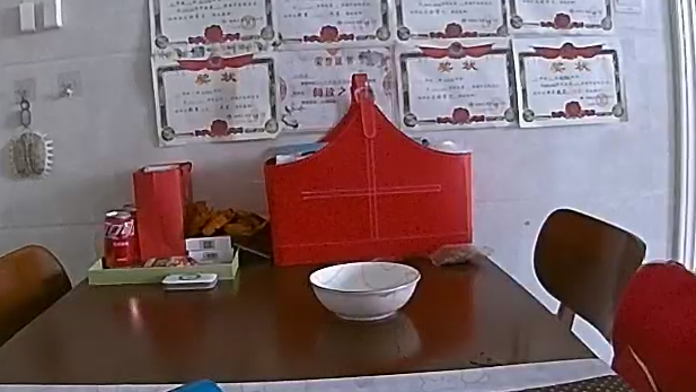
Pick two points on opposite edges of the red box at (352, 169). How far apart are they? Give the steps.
Physical span: about 42.0 cm
Opposite edges: (264, 175), (471, 163)
Apparent span = sqrt((471 - 264)^2 + (175 - 163)^2) = 207 px
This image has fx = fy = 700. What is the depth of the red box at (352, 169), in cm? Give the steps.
Depth = focal length * physical span / apparent span = 700 * 42.0 / 207 = 142.0 cm
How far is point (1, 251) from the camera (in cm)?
166.1
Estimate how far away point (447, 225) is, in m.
1.382
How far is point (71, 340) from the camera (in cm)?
103.1
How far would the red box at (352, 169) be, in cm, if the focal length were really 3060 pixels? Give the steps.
Depth = focal length * physical span / apparent span = 3060 * 42.0 / 207 = 620.9 cm
